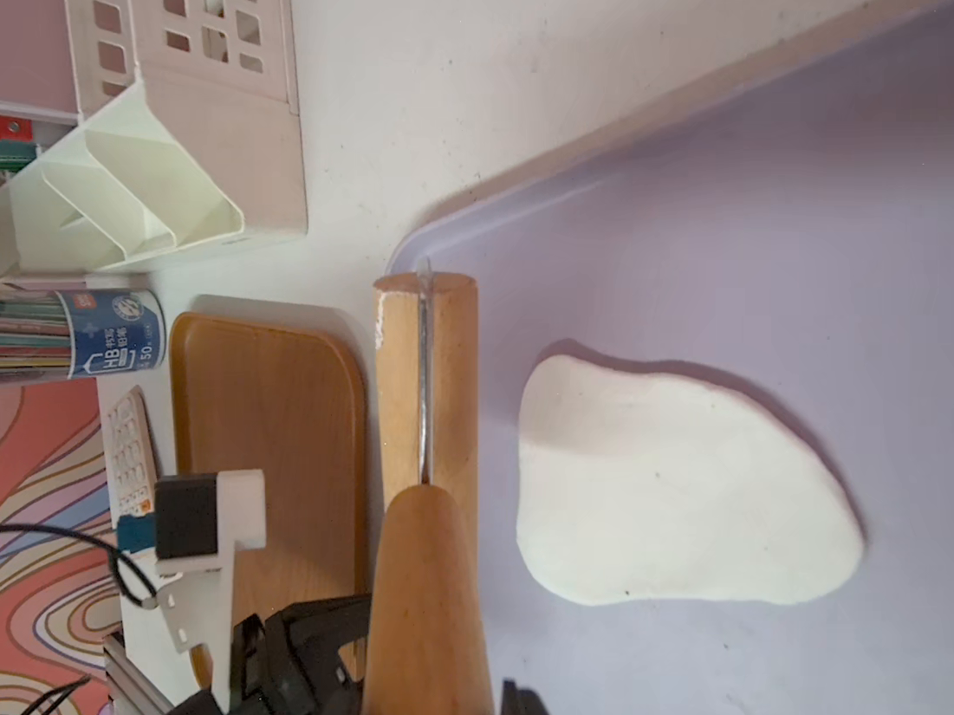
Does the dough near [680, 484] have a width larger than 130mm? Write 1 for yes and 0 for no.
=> 0
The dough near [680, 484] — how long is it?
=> 121mm.
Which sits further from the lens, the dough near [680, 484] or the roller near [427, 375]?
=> The dough.
